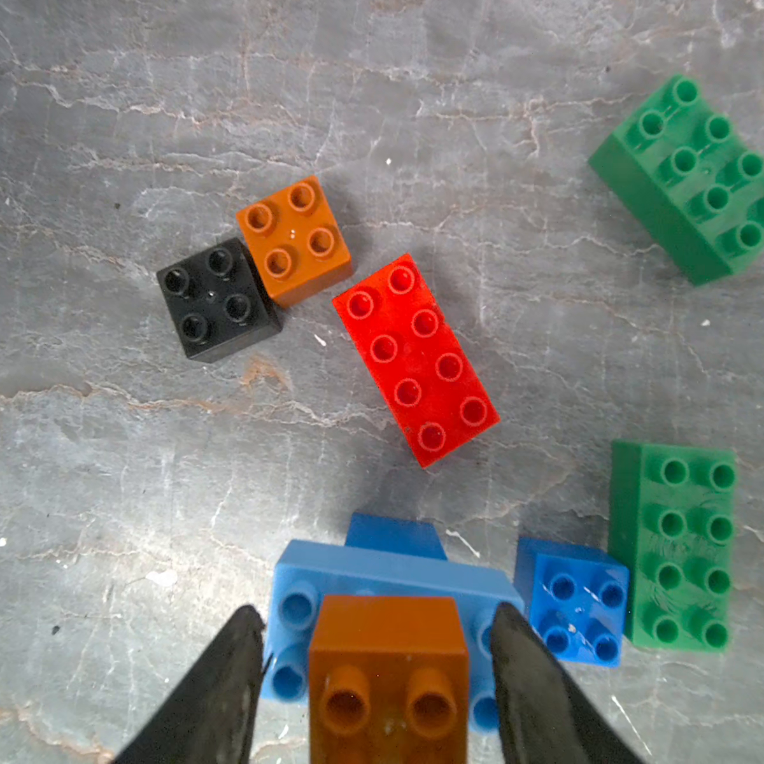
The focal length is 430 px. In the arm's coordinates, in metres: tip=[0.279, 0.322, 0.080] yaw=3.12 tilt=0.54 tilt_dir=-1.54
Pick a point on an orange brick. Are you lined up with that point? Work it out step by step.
Orange brick: at (386, 650)
Spot straight below the gripper: (379, 624)
Gap right in the picture ~ 0.002 m
Gap up in the picture ~ 0.004 m
Picture right, in the arm's axes = (cos(yaw), sin(yaw)) = (cos(3.12), sin(3.12)) = (-1.000, 0.022)
Picture up, in the arm's axes = (-sin(yaw), cos(yaw)) = (-0.022, -1.000)
Move = gap right * picture right + gap up * picture up = 0.002 * (-1.000, 0.022) + 0.004 * (-0.022, -1.000) = (-0.002, -0.004) m
Target = tip + move = (0.279, 0.322) + (-0.002, -0.004) = (0.277, 0.318) m
Length of the move = sqrt((-0.002)**2 + (-0.004)**2) = 0.004 m
Lined up (within 0.02 m)? 0.004 < 0.02, so yes
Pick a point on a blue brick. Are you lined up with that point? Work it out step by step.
Blue brick: at (569, 579)
Spot straight below the gripper: (379, 624)
Gap right in the picture ~ 0.062 m
Gap up in the picture ~ -0.007 m (as if seen from straight overhead; perspective puts the point's pixel above the landing spot)
Picture right, in the arm's axes = (cos(yaw), sin(yaw)) = (cos(3.12), sin(3.12)) = (-1.000, 0.022)
Picture up, in the arm's axes = (-sin(yaw), cos(yaw)) = (-0.022, -1.000)
Move = gap right * picture right + gap up * picture up = 0.062 * (-1.000, 0.022) + (-0.007) * (-0.022, -1.000) = (-0.062, 0.008) m
Target = tip + move = (0.279, 0.322) + (-0.062, 0.008) = (0.217, 0.330) m
Length of the move = sqrt((-0.062)**2 + 0.008**2) = 0.063 m
Lined up (within 0.02 m)? 0.063 >= 0.02, so no
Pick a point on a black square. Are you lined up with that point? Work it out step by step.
Black square: at (221, 309)
Spot straight below the gripper: (379, 624)
Gap right in the picture ~ -0.057 m
Gap up in the picture ~ 0.078 m
Picture right, in the arm's axes = (cos(yaw), sin(yaw)) = (cos(3.12), sin(3.12)) = (-1.000, 0.022)
Picture up, in the arm's axes = (-sin(yaw), cos(yaw)) = (-0.022, -1.000)
Move = gap right * picture right + gap up * picture up = -0.057 * (-1.000, 0.022) + 0.078 * (-0.022, -1.000) = (0.055, -0.079) m
Target = tip + move = (0.279, 0.322) + (0.055, -0.079) = (0.334, 0.243) m
Length of the move = sqrt(0.055**2 + (-0.079)**2) = 0.096 m
Lined up (within 0.02 m)? 0.096 >= 0.02, so no
